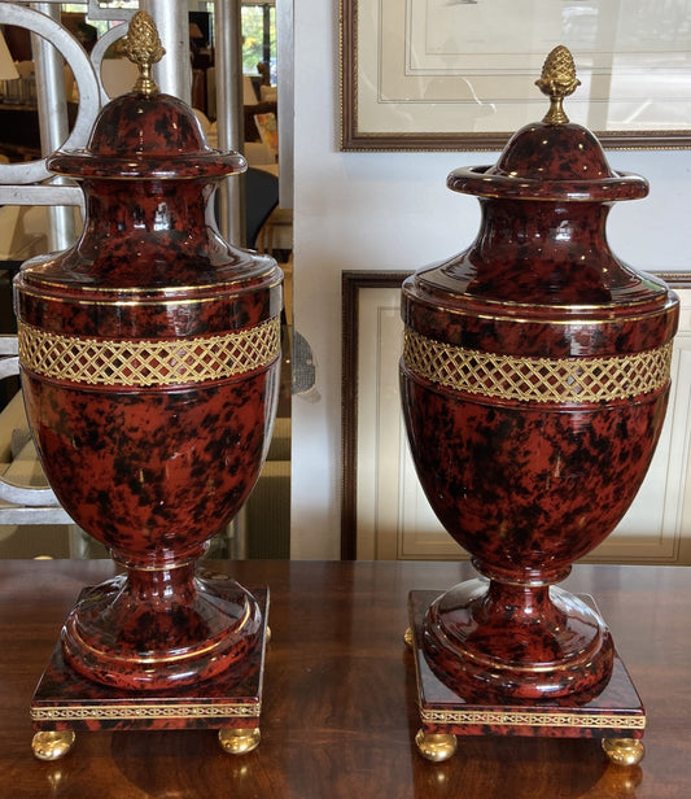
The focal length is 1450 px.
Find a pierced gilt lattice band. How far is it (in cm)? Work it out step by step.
Position in the image: (538, 372)
Edge pixels: (406, 365), (665, 380)
Size in the image = √((665 - 406)² + (380 - 365)²) = 259 px
Actual size ≈ 18.7 cm
Depth = focal length · actual size / size in the image = 1450 · 18.7 / 259 = 104.7 cm
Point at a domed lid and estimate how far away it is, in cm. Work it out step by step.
Position in the image: (551, 155)
Edge pixels: (447, 180), (598, 142)
Size in the image = √((598 - 447)² + (180 - 142)²) = 156 px
Actual size ≈ 11.3 cm
Depth = focal length · actual size / size in the image = 1450 · 11.3 / 156 = 105.0 cm
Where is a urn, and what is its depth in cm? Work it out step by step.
Position in the image: (530, 410)
Edge pixels: (510, 701), (562, 47)
Size in the image = √((562 - 510)² + (701 - 47)²) = 656 px
Actual size ≈ 48.1 cm
Depth = focal length · actual size / size in the image = 1450 · 48.1 / 656 = 106.3 cm
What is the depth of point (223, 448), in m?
1.09
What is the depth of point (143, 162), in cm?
103.0
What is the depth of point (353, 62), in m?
1.33
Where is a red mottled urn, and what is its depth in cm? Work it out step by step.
Position in the image: (151, 393)
Edge pixels: (140, 14), (166, 715)
Size in the image = √((166 - 140)² + (715 - 14)²) = 701 px
Actual size ≈ 51.5 cm
Depth = focal length · actual size / size in the image = 1450 · 51.5 / 701 = 106.5 cm
